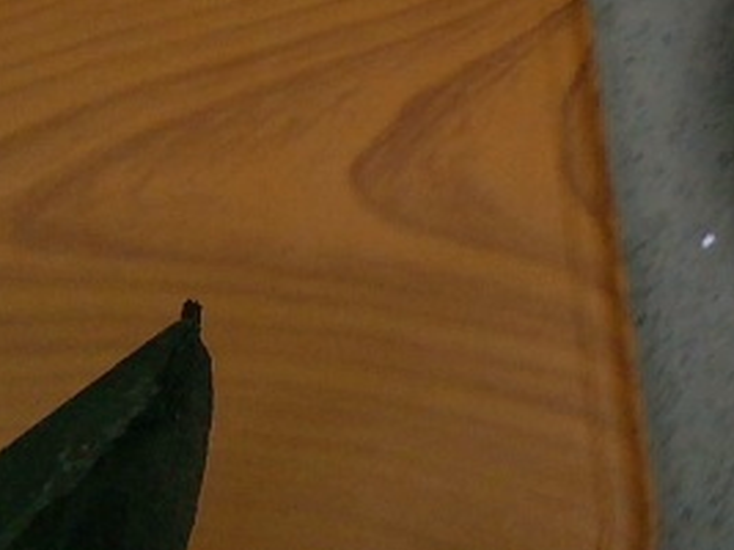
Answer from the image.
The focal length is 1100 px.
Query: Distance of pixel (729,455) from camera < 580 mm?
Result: yes
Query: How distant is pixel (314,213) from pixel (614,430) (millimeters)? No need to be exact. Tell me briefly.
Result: Roughly 84 mm.
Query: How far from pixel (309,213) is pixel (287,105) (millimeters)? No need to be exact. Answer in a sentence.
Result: I'd say 28 mm.
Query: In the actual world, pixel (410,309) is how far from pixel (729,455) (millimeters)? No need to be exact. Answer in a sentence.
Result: That's roughly 81 mm.
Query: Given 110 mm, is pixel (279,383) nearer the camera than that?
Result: no
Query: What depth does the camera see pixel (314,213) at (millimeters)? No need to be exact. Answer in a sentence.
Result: It's 257 mm away.
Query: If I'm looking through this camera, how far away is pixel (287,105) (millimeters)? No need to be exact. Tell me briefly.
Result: 265 mm, roughly.
